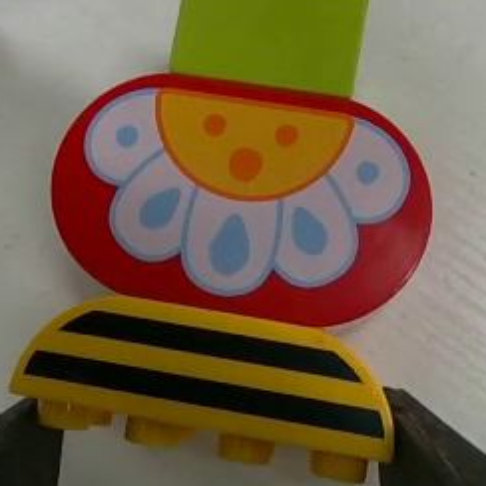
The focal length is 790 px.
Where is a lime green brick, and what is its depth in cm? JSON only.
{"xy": [271, 32], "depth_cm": 13.1}
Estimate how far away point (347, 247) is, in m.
0.13
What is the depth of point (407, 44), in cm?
16.7
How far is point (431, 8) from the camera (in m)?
0.17
